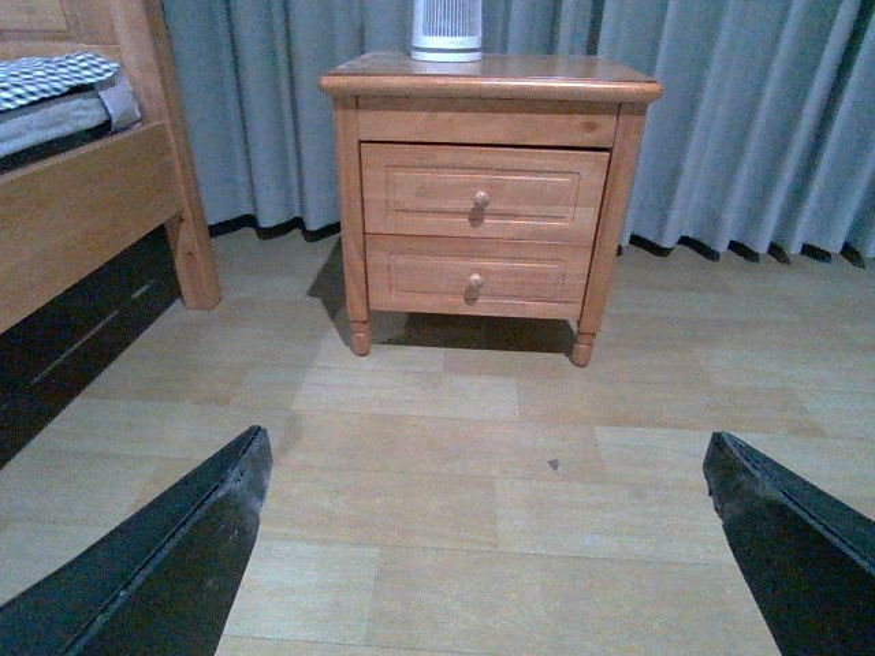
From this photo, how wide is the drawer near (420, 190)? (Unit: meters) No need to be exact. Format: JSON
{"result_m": 0.13}
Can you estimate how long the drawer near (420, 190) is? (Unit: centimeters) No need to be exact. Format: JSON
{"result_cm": 36}
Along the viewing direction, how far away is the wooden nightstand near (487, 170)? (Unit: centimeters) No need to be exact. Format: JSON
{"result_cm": 80}
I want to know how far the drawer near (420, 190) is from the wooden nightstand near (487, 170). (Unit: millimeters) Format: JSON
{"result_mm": 104}
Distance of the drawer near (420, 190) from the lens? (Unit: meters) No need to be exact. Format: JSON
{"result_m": 0.82}
